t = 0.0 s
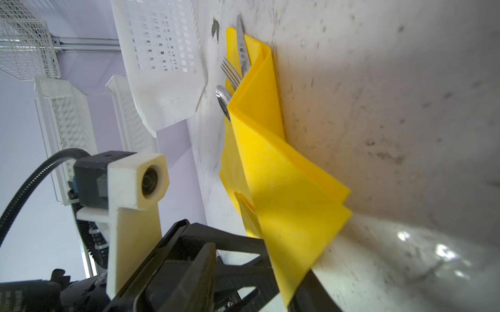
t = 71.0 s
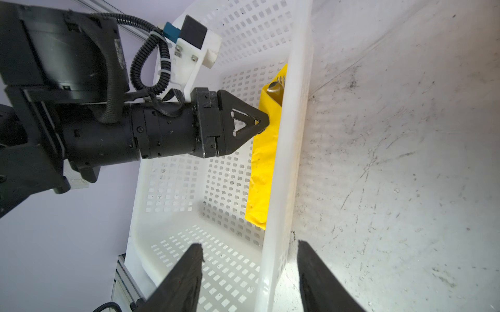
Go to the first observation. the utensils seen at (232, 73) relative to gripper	Left 1 centimeter; up 7 centimeters; forward 12 centimeters
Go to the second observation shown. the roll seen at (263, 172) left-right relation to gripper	Right
